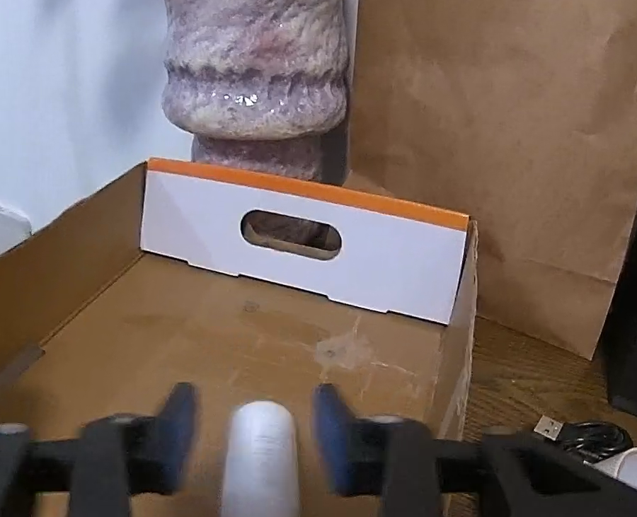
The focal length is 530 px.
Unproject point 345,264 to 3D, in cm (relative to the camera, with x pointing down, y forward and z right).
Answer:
(0.4, 33.4, 1.7)

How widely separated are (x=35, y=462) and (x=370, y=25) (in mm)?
337

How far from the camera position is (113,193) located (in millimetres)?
323

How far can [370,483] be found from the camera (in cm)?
9.5

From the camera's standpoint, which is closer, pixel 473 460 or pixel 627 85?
pixel 473 460

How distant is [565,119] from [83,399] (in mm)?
312

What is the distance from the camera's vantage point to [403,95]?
0.34m

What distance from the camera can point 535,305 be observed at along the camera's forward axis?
0.32 meters

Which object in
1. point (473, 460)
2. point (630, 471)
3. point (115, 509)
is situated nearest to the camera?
point (115, 509)

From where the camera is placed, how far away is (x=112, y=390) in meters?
0.26

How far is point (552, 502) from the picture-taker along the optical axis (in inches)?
2.56

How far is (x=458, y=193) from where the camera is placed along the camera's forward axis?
1.078ft

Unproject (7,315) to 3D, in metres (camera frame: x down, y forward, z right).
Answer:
(0.030, 0.247, -0.167)

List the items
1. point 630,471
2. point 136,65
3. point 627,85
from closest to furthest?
point 630,471 → point 627,85 → point 136,65

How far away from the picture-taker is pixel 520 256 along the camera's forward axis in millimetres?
315

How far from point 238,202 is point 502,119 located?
17.8 centimetres

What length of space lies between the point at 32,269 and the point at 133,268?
0.10 m

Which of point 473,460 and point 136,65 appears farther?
point 136,65

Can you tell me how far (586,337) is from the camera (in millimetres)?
308

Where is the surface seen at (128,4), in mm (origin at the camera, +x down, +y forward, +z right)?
(-275, 490, -196)

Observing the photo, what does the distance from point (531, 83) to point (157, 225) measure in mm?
268

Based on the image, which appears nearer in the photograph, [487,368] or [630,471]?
[630,471]

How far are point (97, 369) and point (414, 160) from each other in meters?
0.24
